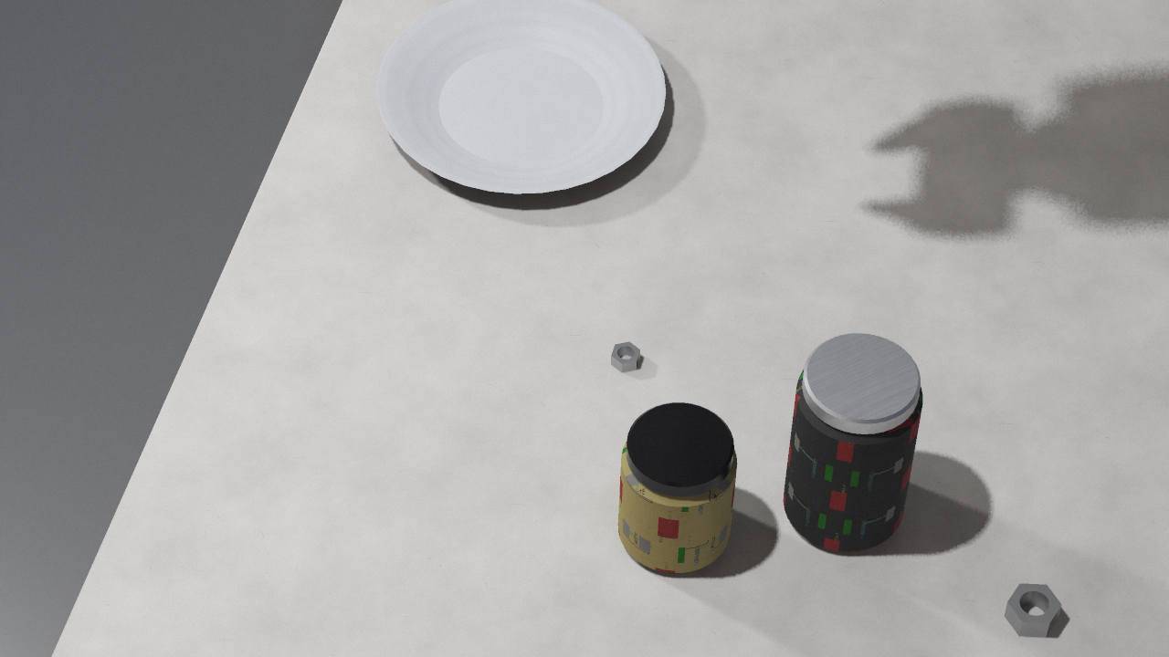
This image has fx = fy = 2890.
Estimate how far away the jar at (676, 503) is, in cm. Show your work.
True size ≈ 12.0 cm
Edges: (672, 572), (682, 402)
Size in the image = √((682 − 672)² + (572 − 402)²) = 170 px
Distance = focal length × true size ÷ size in the image = 2890 × 12.0 ÷ 170 = 204.0 cm
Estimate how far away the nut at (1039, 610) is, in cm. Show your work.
True size ≈ 3.6 cm
Edges: (1006, 609), (1059, 611)
Size in the image = √((1059 − 1006)² + (611 − 609)²) = 53 px
Distance = focal length × true size ÷ size in the image = 2890 × 3.6 ÷ 53 = 196.3 cm
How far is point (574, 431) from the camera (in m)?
2.075
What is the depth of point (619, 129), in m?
2.255
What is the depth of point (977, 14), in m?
2.362
